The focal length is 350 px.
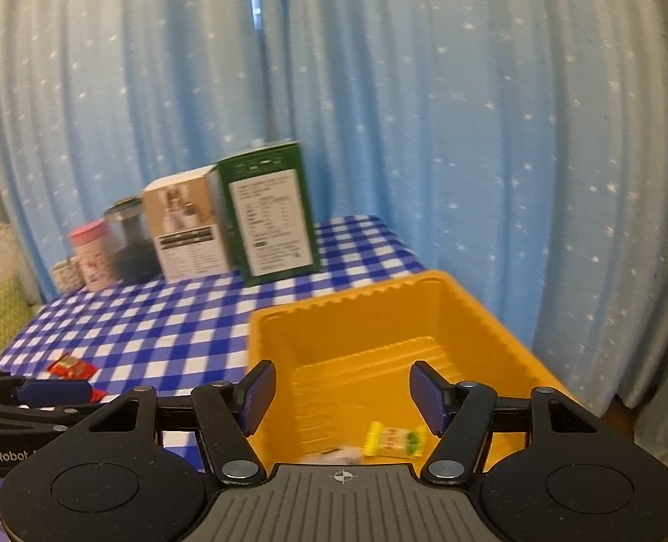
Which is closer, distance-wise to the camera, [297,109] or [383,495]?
[383,495]

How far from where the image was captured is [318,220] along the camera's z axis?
811 millimetres

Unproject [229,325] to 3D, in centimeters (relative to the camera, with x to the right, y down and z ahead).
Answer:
(-13.8, 7.1, 44.7)

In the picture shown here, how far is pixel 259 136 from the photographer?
726 mm

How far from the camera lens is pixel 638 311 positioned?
71.9 cm

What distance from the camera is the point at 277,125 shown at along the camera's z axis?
758 millimetres

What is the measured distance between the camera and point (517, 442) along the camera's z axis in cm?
20.8

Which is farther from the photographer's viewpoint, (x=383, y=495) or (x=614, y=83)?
(x=614, y=83)

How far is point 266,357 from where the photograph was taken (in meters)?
0.307

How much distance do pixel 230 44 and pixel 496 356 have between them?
2.457 feet

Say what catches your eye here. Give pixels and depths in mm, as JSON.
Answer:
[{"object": "pale wrapper", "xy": [339, 455], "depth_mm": 232}]

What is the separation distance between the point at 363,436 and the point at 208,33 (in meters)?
0.786

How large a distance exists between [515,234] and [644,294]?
444 mm

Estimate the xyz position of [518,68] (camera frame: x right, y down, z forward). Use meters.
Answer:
(0.420, -0.473, 0.634)

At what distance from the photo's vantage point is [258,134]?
0.726 metres

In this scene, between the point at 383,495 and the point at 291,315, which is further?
the point at 291,315

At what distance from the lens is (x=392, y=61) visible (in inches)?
26.24

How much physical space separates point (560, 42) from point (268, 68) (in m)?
0.681
